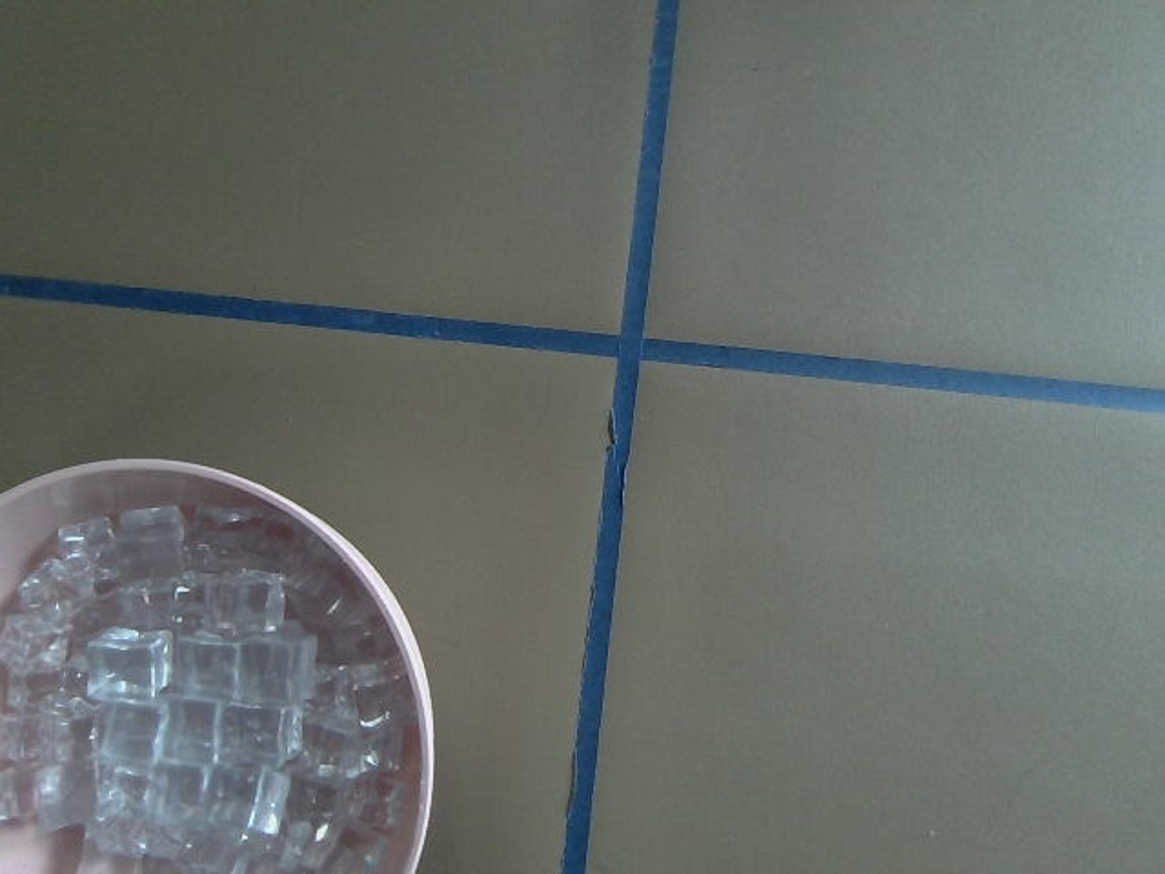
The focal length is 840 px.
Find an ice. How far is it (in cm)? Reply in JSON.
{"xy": [128, 660], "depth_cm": 31.7}
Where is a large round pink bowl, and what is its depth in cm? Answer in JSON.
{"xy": [79, 492], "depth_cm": 30.2}
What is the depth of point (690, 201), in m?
0.382
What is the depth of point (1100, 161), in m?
0.377
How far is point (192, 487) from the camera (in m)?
0.311
